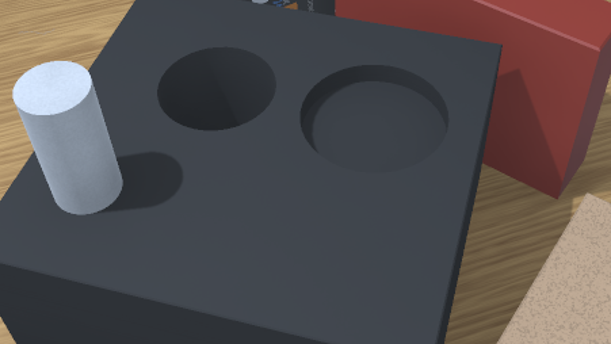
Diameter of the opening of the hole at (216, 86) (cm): 4 centimeters
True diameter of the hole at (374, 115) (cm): 5 centimeters
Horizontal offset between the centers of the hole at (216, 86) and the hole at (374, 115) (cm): 6 centimeters
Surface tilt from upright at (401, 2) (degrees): 0 deg
